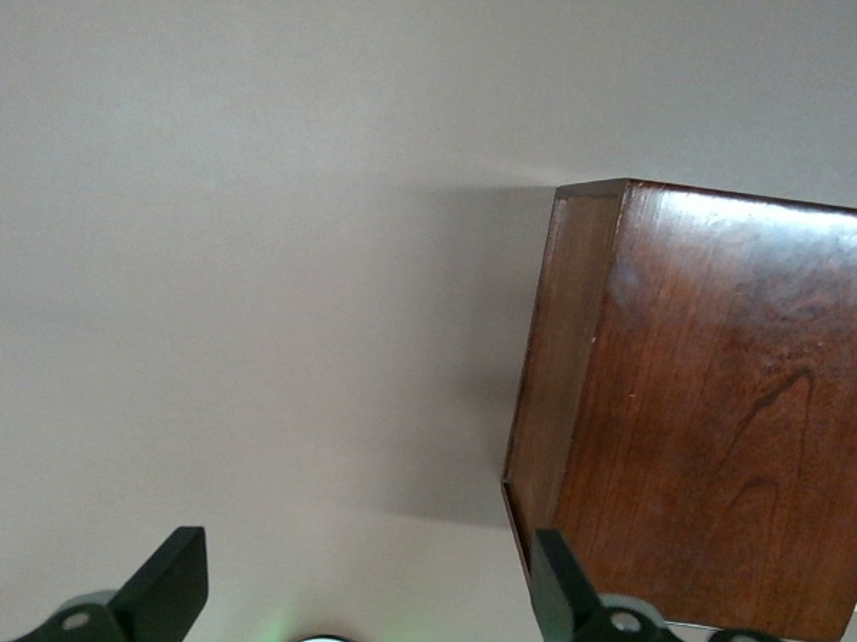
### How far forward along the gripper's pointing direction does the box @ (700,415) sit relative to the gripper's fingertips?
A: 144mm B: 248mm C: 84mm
B

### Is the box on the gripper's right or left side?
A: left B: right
B

